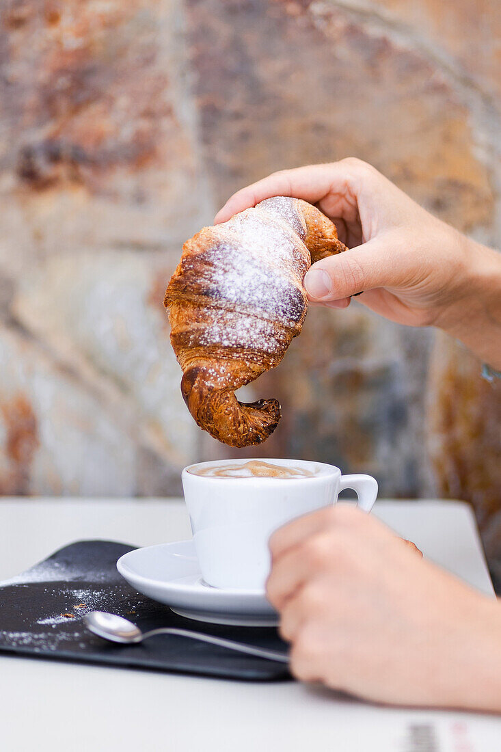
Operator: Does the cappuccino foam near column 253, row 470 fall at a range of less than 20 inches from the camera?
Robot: no
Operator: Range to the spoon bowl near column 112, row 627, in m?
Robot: 0.560 meters
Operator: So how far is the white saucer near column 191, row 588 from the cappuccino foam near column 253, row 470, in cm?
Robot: 9.2 centimeters
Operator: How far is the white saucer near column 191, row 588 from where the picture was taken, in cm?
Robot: 57.2 centimeters
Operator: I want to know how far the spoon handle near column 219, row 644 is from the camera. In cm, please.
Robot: 55.3 centimeters
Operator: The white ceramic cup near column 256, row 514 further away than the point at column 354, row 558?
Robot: yes
